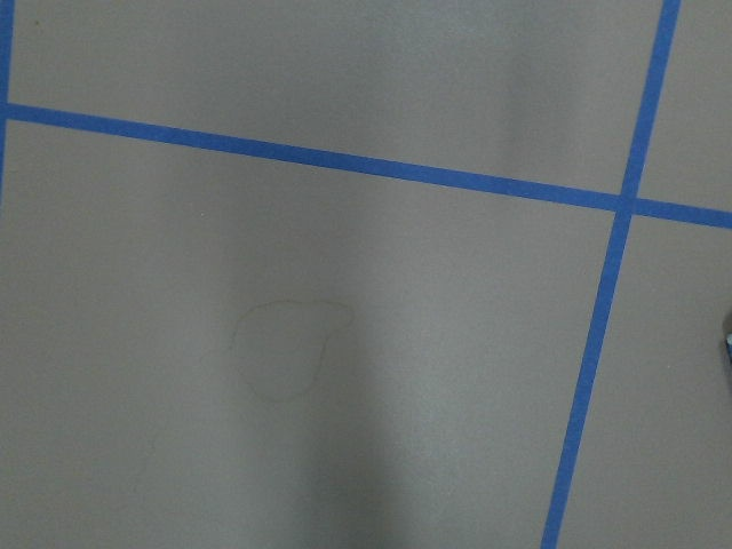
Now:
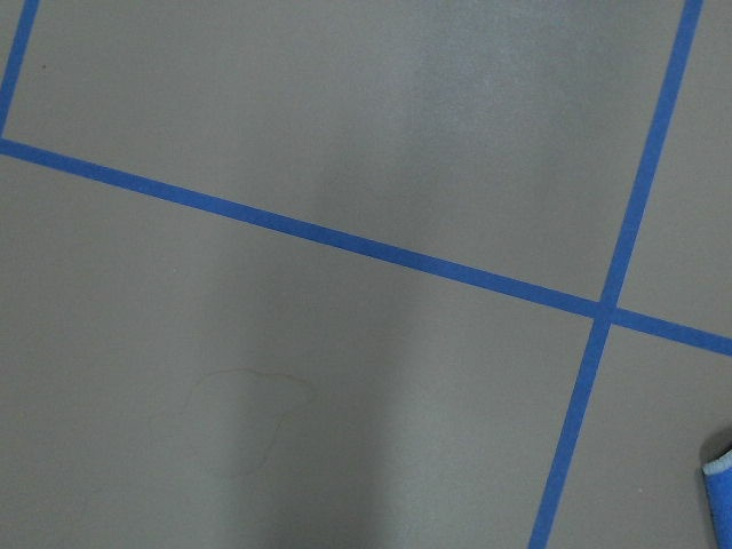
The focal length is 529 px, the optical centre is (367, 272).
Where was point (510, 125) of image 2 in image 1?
[518, 25]
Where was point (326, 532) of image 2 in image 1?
[380, 438]
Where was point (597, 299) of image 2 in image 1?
[617, 192]
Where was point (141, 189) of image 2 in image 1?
[156, 137]
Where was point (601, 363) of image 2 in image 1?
[624, 253]
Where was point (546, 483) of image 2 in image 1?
[579, 371]
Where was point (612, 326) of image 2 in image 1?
[634, 217]
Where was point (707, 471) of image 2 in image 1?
[730, 341]
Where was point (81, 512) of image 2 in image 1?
[152, 448]
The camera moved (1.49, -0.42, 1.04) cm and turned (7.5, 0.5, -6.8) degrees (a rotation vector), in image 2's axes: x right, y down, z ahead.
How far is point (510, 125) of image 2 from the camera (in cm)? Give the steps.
Same point in image 1: (518, 25)
Lens distortion: small
With the camera's turn undone = (518, 25) rotated by (-7.5, -0.5, 6.8) degrees = (529, 123)
Disparity in x = 529 - 510 = 19 px
Pixels from centre = 529 - 367 = 162 px
Depth = (focal length * move right - pixels from centre * move ahead) / disparity = (529 * 1.49 - 162 * 1.04) / 19 = (788.21 - 168.48) / 19 = 619.73 / 19 = 32.6 cm
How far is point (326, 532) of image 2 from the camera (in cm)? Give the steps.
Same point in image 1: (380, 438)
Lens distortion: small
With the camera's turn undone = (380, 438) rotated by (-7.5, -0.5, 6.8) degrees = (351, 518)
Disparity in x = 351 - 326 = 25 px
Pixels from centre = 351 - 367 = -16 px
Depth = (focal length * move right - pixels from centre * move ahead) / disparity = (529 * 1.49 - (-16) * 1.04) / 25 = (788.21 - (-16.64)) / 25 = 804.85 / 25 = 32.2 cm
